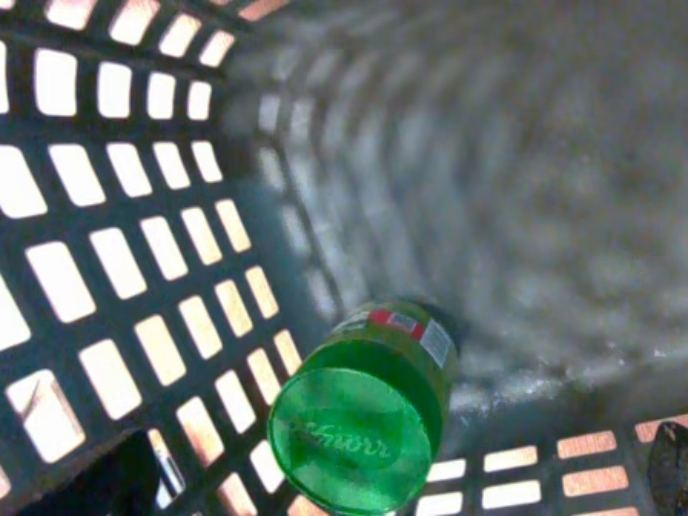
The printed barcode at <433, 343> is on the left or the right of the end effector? right
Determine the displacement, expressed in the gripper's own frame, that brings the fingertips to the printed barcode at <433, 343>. right by 0.012 metres, down by 0.052 metres and forward by 0.116 metres
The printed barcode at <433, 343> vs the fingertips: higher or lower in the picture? higher
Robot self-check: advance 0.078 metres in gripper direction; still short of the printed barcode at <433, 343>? yes
